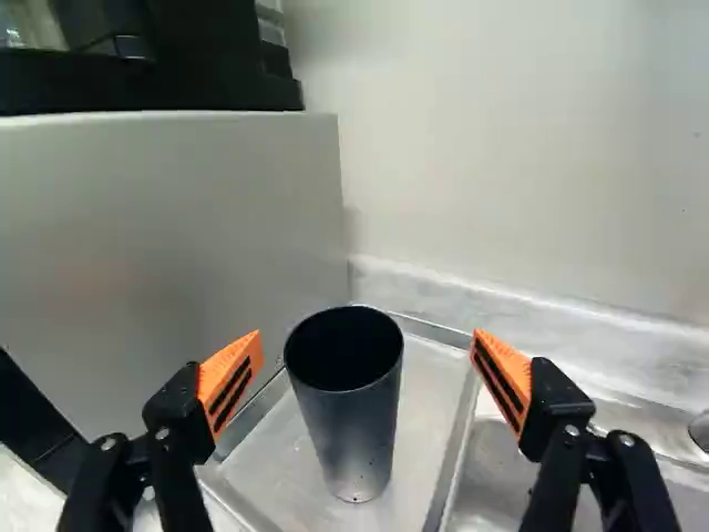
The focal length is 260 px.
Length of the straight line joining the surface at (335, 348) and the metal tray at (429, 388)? Approx. 7.1 inches.
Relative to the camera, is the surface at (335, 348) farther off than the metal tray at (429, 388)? Nope.
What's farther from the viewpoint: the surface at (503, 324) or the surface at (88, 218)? The surface at (503, 324).
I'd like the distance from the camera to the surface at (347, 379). Approx. 9.9 inches.
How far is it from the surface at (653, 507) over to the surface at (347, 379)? Approx. 8.1 inches.
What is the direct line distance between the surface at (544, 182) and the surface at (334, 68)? Approx. 12.9 inches.
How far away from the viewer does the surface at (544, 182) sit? Approx. 12.7 inches.
